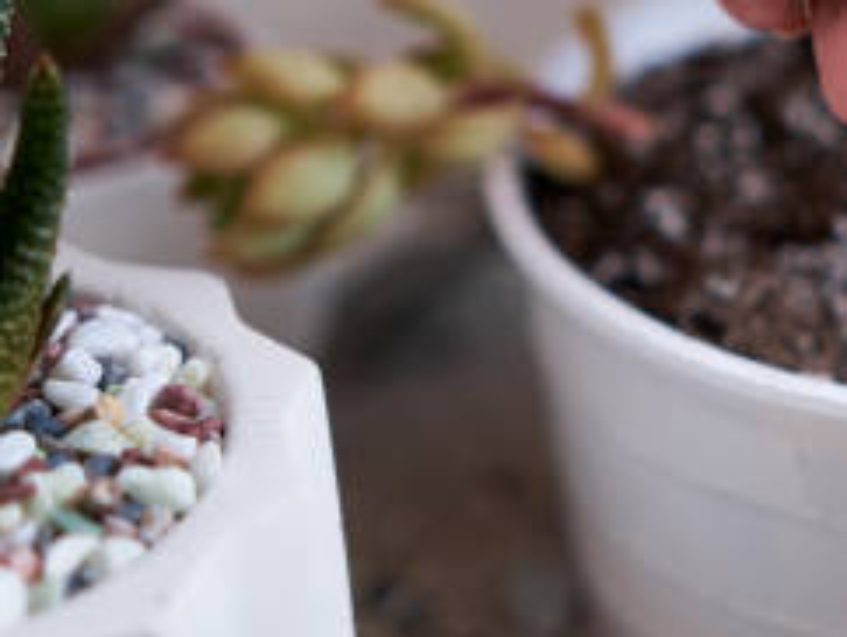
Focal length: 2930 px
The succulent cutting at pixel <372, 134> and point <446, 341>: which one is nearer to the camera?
the succulent cutting at pixel <372, 134>
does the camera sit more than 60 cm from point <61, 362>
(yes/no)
no
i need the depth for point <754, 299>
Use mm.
415 mm
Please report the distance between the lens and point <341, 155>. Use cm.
44 cm
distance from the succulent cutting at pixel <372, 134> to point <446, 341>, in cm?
9 cm
